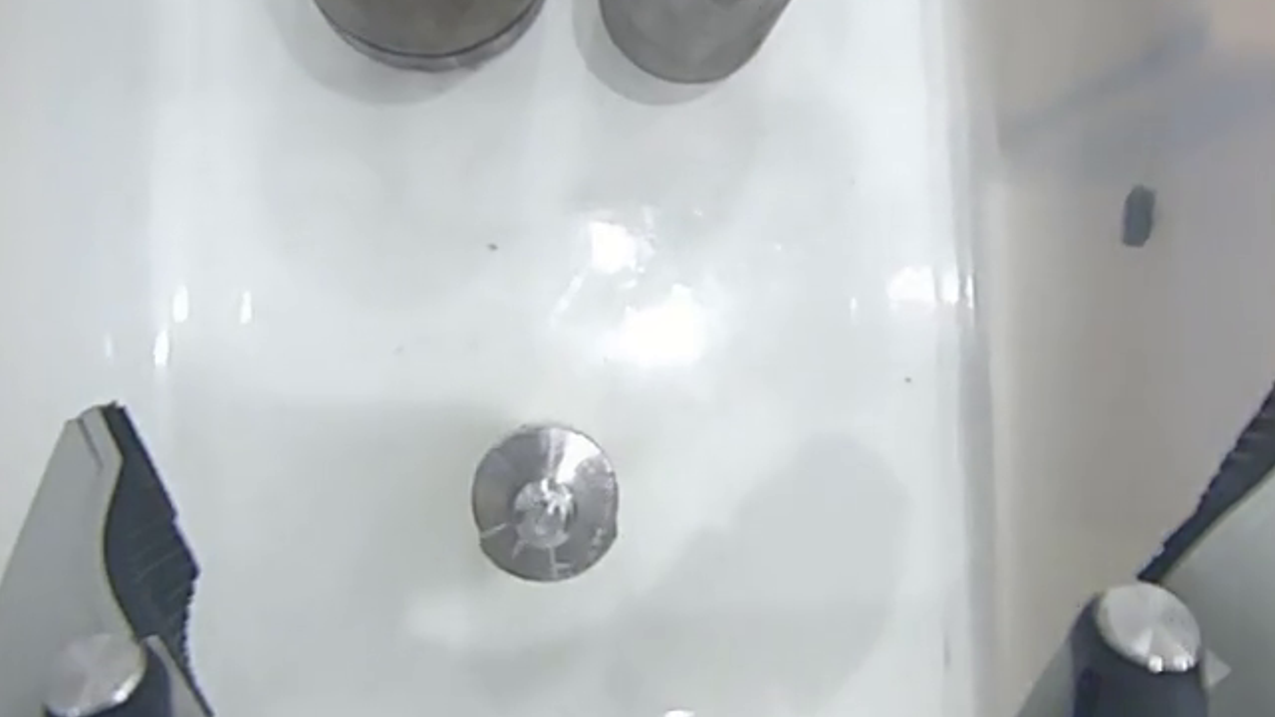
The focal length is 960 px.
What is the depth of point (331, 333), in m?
0.195
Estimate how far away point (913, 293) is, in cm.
21.2
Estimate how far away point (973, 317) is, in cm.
21.2
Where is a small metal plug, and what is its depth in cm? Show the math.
Position in the image: (548, 506)
Endpoints: (544, 425), (544, 582)
Size in the image = 582 − 425 = 157 px
Physical size ≈ 2.5 cm
Distance = focal length × physical size / size in the image = 960 × 2.5 / 157 = 15.3 cm
